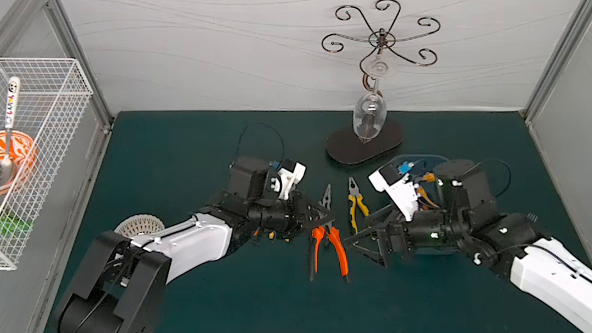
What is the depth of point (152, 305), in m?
0.488
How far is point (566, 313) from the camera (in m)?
0.516
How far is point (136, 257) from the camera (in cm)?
52.3
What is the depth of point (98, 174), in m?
1.118
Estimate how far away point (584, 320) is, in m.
0.496
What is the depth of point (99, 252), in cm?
50.3
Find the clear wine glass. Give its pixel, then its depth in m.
(370, 113), 0.980 m
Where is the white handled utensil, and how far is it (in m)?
(8, 164), 0.684 m
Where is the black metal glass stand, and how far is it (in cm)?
(345, 149), 115.2 cm
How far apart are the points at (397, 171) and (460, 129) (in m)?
0.590
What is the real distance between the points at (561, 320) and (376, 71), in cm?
51.9
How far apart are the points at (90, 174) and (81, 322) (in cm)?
77.6
